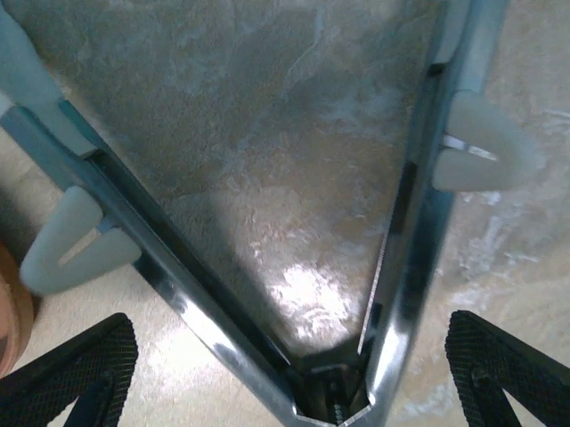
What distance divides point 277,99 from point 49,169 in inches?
2.14

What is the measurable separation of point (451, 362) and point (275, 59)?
0.301 ft

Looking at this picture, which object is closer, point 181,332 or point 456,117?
point 456,117

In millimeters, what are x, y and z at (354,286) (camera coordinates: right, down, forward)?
(21, 23, 106)

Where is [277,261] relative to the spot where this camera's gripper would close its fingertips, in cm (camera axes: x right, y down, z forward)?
(-0.4, -1.8, 0.8)

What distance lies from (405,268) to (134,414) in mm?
108

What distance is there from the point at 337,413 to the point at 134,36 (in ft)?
0.38

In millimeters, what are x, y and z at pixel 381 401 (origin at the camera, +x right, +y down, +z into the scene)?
(27, 54, 98)

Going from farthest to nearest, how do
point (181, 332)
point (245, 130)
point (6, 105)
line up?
point (181, 332), point (245, 130), point (6, 105)

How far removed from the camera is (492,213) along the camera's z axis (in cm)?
9.8

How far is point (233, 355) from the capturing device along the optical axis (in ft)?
0.30

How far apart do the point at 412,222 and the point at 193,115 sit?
2.42 inches

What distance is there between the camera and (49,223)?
0.07 meters

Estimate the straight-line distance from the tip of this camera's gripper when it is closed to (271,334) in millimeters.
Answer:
18

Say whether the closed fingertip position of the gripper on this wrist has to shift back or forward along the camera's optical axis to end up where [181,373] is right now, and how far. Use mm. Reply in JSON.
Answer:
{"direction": "forward", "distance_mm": 21}

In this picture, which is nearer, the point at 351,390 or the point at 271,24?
the point at 271,24

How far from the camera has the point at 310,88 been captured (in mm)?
88

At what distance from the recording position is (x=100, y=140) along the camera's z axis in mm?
87

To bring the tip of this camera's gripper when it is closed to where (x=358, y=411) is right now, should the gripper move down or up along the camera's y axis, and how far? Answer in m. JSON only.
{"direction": "down", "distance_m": 0.024}

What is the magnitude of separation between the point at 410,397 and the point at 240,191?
92 mm

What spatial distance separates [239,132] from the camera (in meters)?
0.09

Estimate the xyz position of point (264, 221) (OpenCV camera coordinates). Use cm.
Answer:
(-0.6, 0.3, 9.9)

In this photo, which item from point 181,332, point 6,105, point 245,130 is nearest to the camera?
point 6,105

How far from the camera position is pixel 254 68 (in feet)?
0.28

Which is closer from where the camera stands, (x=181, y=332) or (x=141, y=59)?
(x=141, y=59)

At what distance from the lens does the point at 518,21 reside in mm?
82

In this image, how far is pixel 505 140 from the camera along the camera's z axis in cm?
6.9
